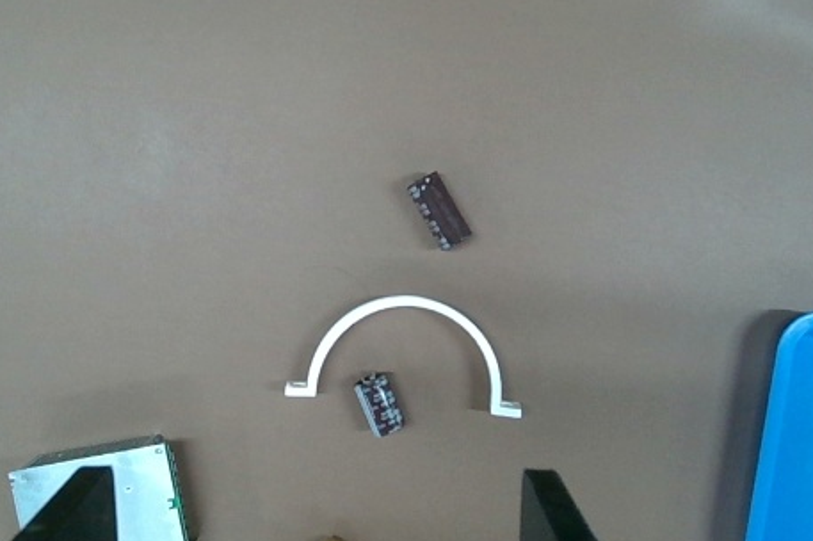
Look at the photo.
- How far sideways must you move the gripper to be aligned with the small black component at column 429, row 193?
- Right by 6.6 cm
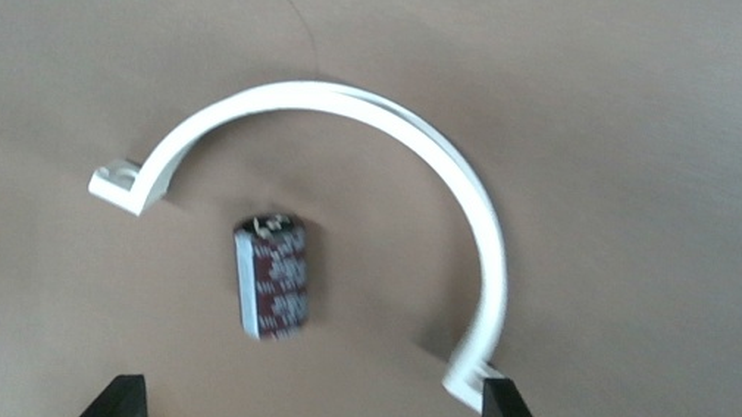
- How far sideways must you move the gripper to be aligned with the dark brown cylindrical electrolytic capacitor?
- Left by 2.3 cm
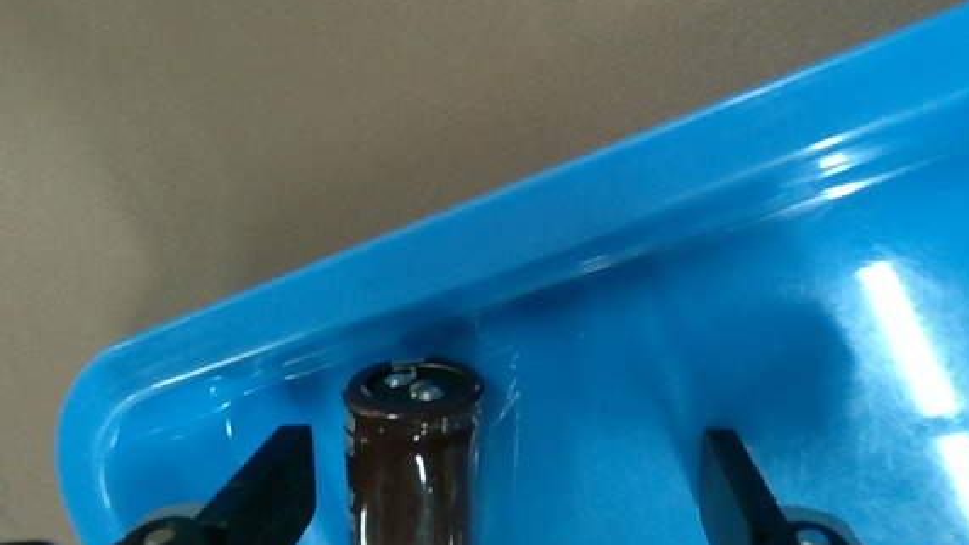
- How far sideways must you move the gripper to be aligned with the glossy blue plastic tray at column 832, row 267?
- Right by 6.7 cm
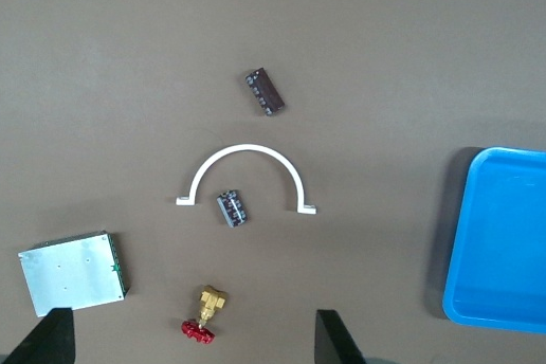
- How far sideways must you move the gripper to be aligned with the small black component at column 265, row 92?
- Right by 7.1 cm
